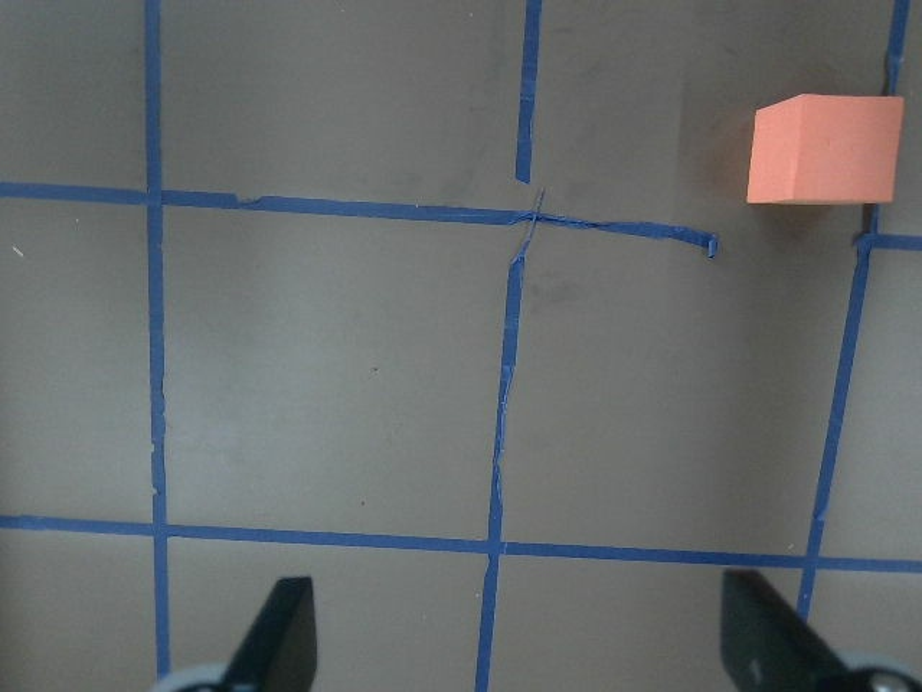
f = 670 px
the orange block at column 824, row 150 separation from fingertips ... 34.3 centimetres.
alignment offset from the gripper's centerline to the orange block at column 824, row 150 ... 19.3 centimetres to the right, 14.7 centimetres up.
